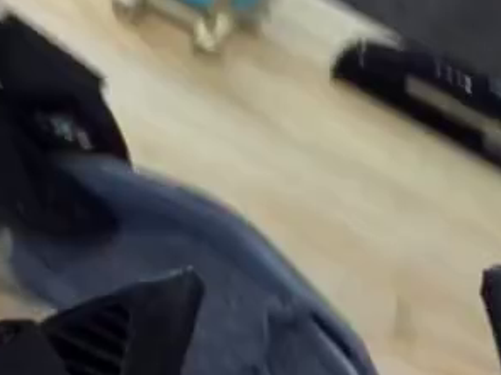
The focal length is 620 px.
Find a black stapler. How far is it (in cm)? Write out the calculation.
Pixel: (467, 104)
Edge pixels: (422, 122), (454, 62)
Size in pixels = √((454 - 422)² + (122 - 62)²) = 68 px
Actual size ≈ 5.6 cm
Distance = focal length × actual size / size in pixels = 620 × 5.6 / 68 = 51.1 cm
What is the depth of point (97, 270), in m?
0.317
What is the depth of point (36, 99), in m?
0.279
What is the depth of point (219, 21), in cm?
49.1
